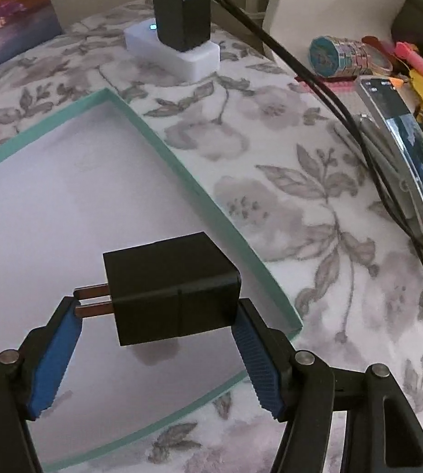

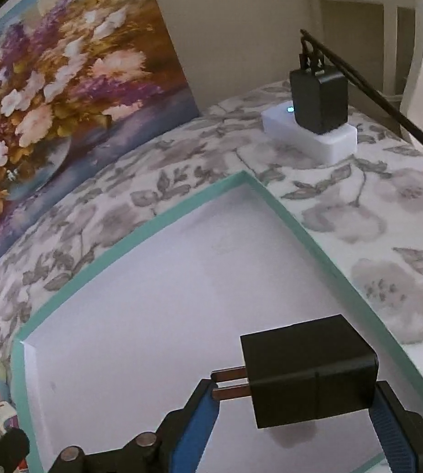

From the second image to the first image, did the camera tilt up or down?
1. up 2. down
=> 2. down
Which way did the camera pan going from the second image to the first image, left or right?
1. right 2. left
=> 1. right
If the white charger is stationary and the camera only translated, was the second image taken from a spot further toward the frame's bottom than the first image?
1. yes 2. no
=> 2. no
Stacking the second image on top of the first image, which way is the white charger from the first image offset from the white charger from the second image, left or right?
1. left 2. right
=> 1. left
